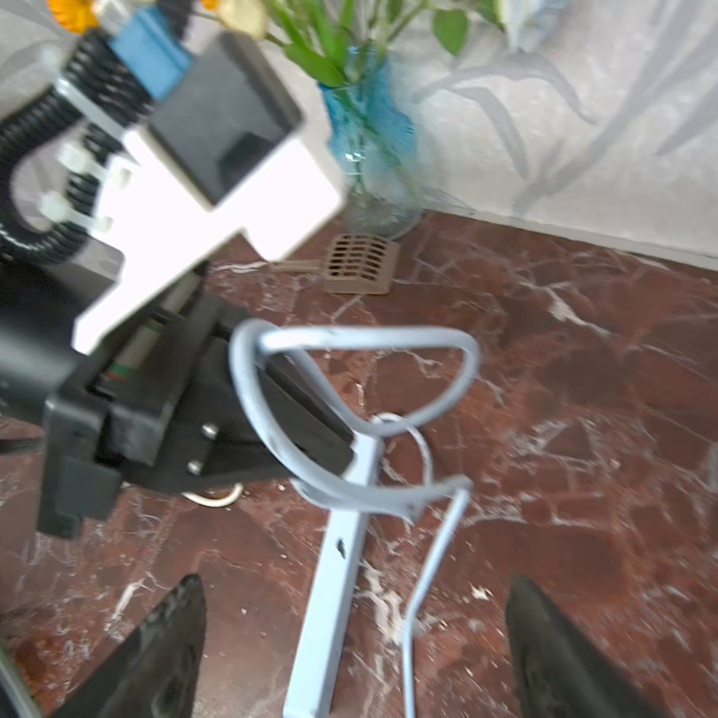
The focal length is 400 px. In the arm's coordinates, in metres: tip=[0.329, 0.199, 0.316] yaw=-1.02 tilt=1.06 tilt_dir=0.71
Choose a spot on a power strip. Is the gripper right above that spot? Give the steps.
Power strip: at (323, 623)
Going straight down, the gripper lands at: (448, 627)
Error right in the picture ≈ -0.101 m
Error up in the picture ≈ 0.002 m
Picture right, in the arm's axes = (cos(yaw), sin(yaw)) = (cos(-1.02), sin(-1.02)) = (0.523, -0.852)
Picture up, in the arm's axes = (-sin(yaw), cos(yaw)) = (0.852, 0.523)
Move = error right × picture right + error up × picture up = -0.101 × (0.523, -0.852) + 0.002 × (0.852, 0.523) = (-0.051, 0.087) m
Target = tip + move = (0.329, 0.199) + (-0.051, 0.087) = (0.278, 0.286) m
Distance to move = √((-0.051)² + 0.087²) = 0.101 m
Lined up (within 0.02 m)? 0.101 ≥ 0.02, so no
